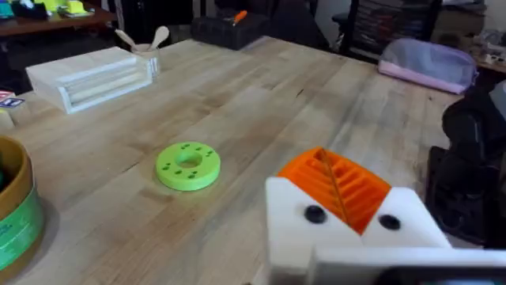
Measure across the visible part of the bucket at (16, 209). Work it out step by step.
Actual size ~ 11.9 cm
Opposite edges: (22, 145), (22, 269)
Size in the image = 269 - 145 = 124 px
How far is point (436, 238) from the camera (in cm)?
10.0
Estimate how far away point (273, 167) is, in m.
0.440
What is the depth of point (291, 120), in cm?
55.9
